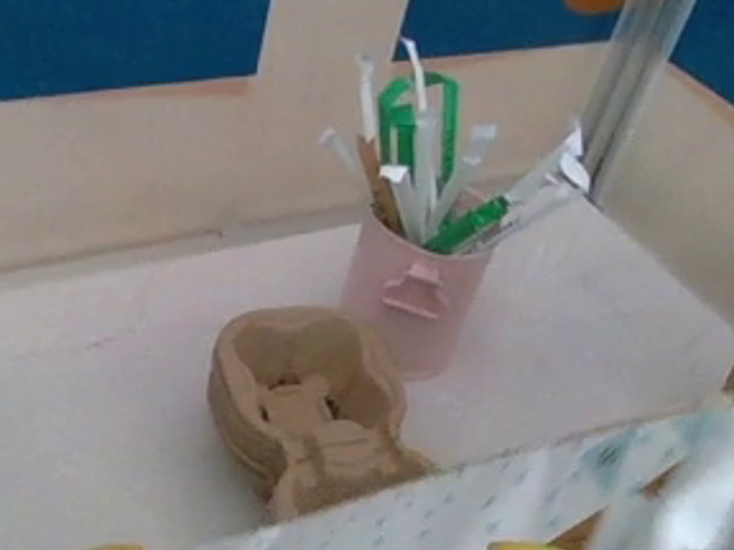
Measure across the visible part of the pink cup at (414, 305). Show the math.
Actual size ≈ 8.5 cm
Edges: (346, 284), (465, 321)
Size in pixels = √((465 − 346)² + (321 − 284)²) = 125 px
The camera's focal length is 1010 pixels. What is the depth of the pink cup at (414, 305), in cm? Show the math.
Depth = focal length × actual size ÷ size in pixels = 1010 × 8.5 ÷ 125 = 68.7 cm
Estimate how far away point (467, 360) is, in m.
0.738
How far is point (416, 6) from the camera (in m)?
0.791
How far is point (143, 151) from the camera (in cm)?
74.5
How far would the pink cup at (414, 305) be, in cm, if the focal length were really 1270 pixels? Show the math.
Depth = focal length × actual size ÷ size in pixels = 1270 × 8.5 ÷ 125 = 86.4 cm
